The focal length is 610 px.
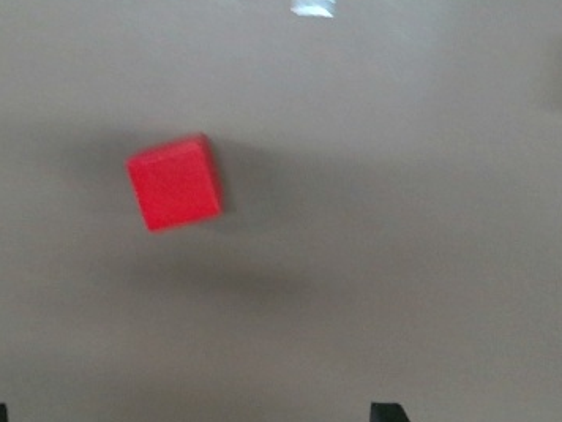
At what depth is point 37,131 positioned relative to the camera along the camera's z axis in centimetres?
41.5

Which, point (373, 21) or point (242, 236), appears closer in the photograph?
point (373, 21)

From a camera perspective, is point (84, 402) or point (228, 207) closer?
point (228, 207)

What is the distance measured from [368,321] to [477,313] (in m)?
0.08

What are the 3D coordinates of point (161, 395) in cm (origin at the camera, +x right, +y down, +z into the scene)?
(-9.2, 14.1, 46.7)

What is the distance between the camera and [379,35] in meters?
0.41

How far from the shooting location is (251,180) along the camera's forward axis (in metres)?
0.43

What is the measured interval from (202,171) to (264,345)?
0.508 feet

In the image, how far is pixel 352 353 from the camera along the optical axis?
1.522ft

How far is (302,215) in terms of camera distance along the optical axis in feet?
1.44

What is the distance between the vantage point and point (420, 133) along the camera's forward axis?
0.43 m

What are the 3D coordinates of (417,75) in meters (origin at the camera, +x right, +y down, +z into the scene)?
(0.091, -0.092, 0.417)

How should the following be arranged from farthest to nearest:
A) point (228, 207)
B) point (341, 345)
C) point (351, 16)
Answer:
1. point (341, 345)
2. point (228, 207)
3. point (351, 16)

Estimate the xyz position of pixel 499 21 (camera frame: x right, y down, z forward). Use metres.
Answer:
(0.143, -0.125, 0.410)

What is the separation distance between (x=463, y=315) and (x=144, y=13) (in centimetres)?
31.1

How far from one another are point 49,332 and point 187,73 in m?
0.22

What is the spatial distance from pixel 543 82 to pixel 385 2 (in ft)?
0.39

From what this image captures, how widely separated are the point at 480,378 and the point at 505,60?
0.758 ft

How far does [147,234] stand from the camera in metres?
0.44

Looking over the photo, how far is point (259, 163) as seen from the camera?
427 mm

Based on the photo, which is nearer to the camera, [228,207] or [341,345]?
[228,207]

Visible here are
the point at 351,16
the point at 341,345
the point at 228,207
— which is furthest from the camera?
the point at 341,345

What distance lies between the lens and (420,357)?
0.47m
